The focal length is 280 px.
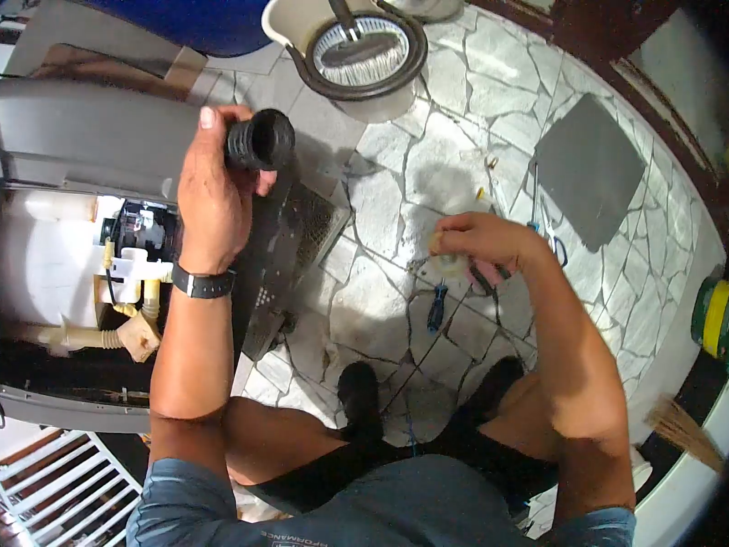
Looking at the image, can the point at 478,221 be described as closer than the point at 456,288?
Yes

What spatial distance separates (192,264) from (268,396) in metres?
0.715

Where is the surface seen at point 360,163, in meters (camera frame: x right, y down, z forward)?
(-0.006, -0.264, 0.642)

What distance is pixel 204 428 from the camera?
26.7cm

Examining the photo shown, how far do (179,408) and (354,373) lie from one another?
0.529 metres

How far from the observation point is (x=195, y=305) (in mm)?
223

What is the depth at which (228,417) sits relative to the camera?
1.034 feet

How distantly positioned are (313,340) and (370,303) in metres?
0.191

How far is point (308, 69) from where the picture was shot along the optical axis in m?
0.431

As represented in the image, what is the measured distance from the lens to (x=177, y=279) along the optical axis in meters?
0.210

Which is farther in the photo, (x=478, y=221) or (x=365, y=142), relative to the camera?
(x=365, y=142)

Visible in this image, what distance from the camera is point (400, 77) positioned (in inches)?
16.22

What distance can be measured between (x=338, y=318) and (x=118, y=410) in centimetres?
54.5

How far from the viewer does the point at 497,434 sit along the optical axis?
361 millimetres

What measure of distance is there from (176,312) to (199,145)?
0.505ft

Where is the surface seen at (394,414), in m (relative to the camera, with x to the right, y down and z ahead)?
(0.090, 0.391, 0.711)

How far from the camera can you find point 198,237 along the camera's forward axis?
0.191m

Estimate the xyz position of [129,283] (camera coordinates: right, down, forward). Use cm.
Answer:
(-35.8, 1.7, 31.8)

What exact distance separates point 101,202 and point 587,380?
0.697 metres

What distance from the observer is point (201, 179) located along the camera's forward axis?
0.542 feet
